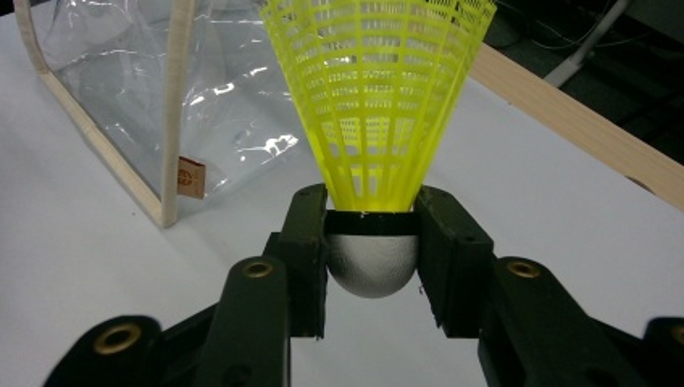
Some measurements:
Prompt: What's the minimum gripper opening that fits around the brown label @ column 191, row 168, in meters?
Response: About 0.017 m.

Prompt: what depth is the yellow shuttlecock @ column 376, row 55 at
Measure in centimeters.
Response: About 8.0 cm from the camera.

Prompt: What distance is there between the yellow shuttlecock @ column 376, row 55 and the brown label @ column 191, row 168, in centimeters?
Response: Around 17.9 cm, point to point.

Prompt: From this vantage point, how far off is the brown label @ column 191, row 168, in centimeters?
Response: Depth: 22.4 cm.

